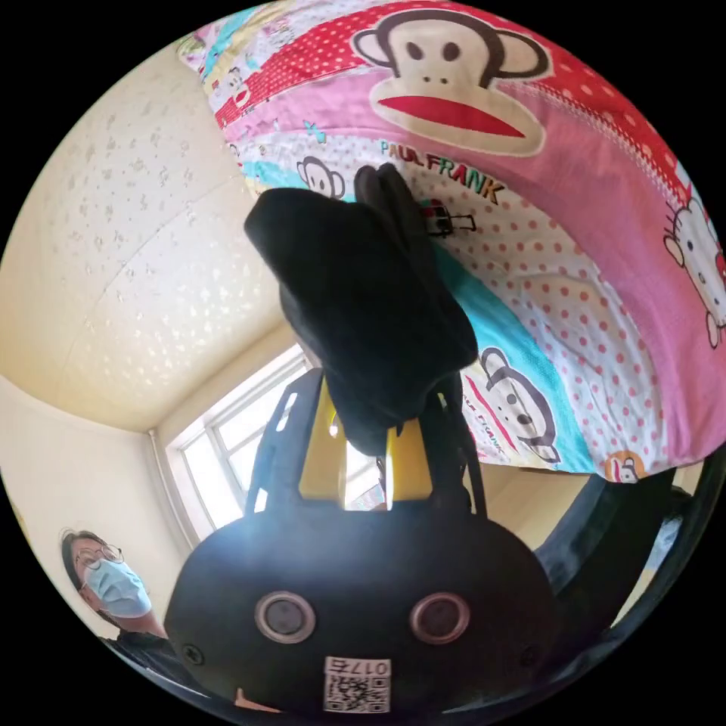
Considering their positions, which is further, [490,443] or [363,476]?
[363,476]

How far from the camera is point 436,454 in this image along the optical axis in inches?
2.75

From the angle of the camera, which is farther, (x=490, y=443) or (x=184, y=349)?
(x=184, y=349)

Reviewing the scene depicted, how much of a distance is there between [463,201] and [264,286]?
5.042 feet

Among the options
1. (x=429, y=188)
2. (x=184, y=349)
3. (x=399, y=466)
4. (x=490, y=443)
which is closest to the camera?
(x=399, y=466)

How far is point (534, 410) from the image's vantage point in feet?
0.690

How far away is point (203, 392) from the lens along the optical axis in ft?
5.512

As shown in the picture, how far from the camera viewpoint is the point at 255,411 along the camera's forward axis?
6.022 ft

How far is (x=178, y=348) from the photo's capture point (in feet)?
4.058

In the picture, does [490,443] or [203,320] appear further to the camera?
[203,320]

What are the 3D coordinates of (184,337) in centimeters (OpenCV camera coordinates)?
(-132.5, -24.6, 121.9)

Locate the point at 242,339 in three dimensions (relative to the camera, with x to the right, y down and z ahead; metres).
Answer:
(-1.056, -0.268, 1.644)

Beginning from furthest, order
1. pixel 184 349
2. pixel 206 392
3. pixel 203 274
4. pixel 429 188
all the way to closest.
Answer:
pixel 206 392 > pixel 184 349 > pixel 203 274 > pixel 429 188

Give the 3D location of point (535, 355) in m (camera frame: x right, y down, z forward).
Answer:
(0.176, -0.016, 0.175)

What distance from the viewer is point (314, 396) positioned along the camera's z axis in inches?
3.60

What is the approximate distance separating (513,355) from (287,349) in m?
1.730

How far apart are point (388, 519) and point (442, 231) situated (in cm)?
25.8

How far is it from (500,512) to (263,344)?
87.38 inches

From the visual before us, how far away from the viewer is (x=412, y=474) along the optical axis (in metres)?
0.064

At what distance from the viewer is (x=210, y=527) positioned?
1452mm

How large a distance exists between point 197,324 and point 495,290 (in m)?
1.709

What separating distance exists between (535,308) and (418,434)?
0.572ft

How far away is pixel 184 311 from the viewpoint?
1070 mm
